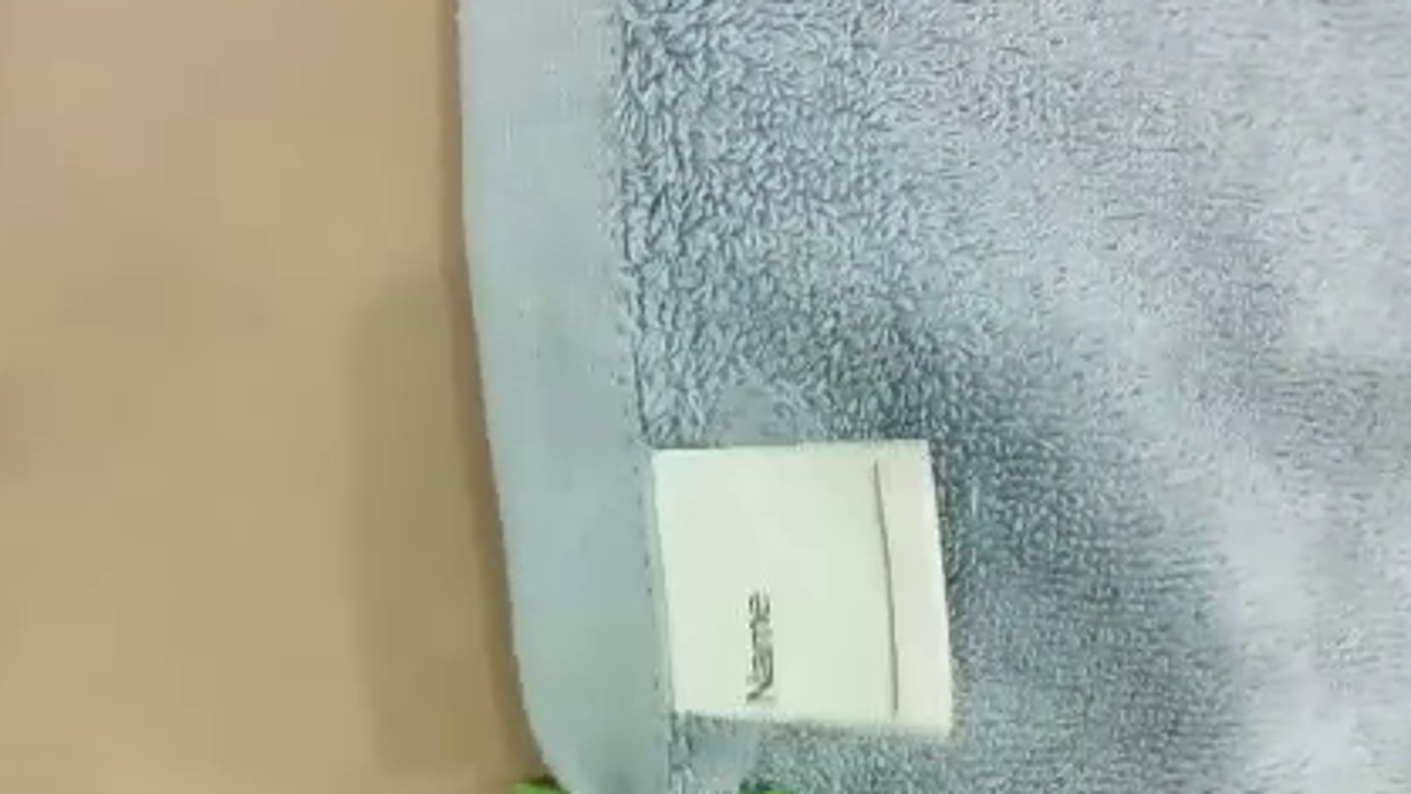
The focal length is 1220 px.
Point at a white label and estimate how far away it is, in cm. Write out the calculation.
Location: (805, 582)
Edges: (664, 599), (944, 586)
Apparent size = sqrt((944 - 664)**2 + (599 - 586)**2) = 280 px
Physical size ~ 3.2 cm
Depth = focal length * physical size / apparent size = 1220 * 3.2 / 280 = 13.9 cm
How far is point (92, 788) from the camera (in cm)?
14.8
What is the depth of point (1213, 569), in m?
0.144
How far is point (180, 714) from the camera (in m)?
0.146
